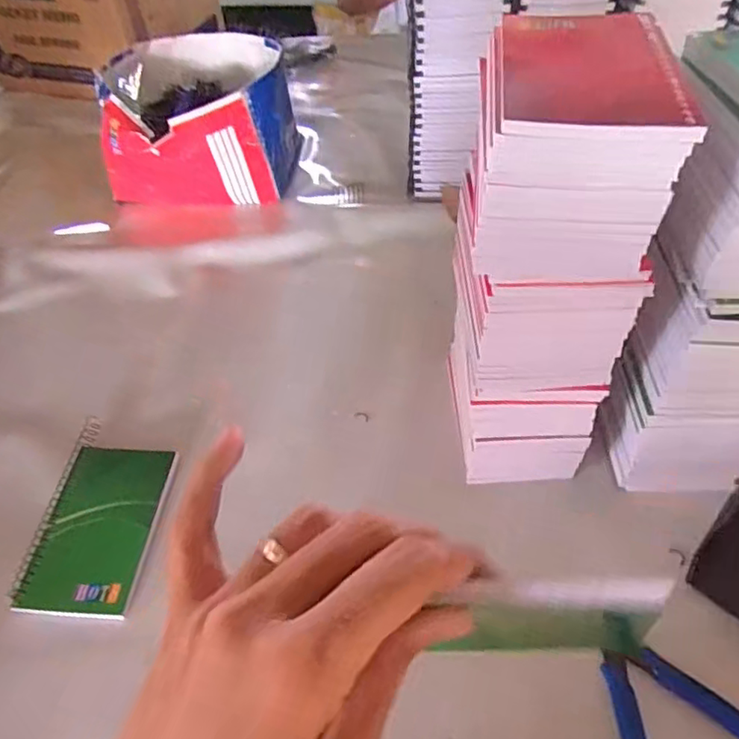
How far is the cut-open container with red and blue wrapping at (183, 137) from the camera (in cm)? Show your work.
Edge pixels: (100, 133), (299, 134)
Actual size ≈ 24.7 cm
Size in the image = sqrt((299 - 100)^2 + (134 - 133)^2) = 199 px
Focal length ≈ 600 px
Depth = focal length * actual size / size in the image = 600 * 24.7 / 199 = 74.5 cm
